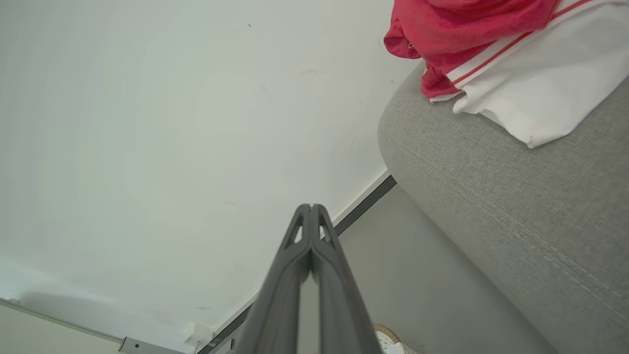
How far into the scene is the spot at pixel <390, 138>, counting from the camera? Approx. 37.3 centimetres
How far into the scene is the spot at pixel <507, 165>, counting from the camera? Approx. 19.3 centimetres
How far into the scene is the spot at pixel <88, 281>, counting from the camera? Approx. 80.5 centimetres
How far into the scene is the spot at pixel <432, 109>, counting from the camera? Approx. 29.4 centimetres
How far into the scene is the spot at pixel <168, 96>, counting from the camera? Approx. 56.5 centimetres
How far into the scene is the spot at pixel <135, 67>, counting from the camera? Approx. 52.6 centimetres
